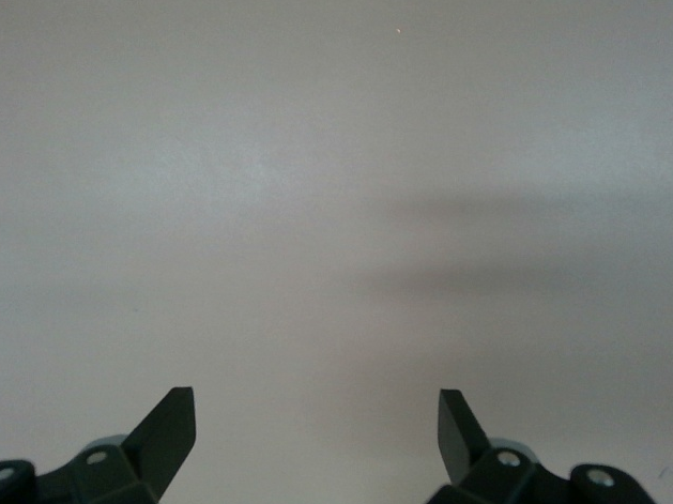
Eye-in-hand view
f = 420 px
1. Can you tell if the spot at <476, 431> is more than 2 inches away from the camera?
yes
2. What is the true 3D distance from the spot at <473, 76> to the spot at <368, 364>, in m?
approx. 0.375 metres
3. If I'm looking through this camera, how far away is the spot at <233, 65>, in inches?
approx. 19.3 inches
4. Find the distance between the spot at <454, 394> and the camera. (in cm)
approx. 13.0 centimetres
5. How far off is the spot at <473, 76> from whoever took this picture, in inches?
approx. 18.7 inches
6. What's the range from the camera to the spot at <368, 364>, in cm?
approx. 54.5 centimetres
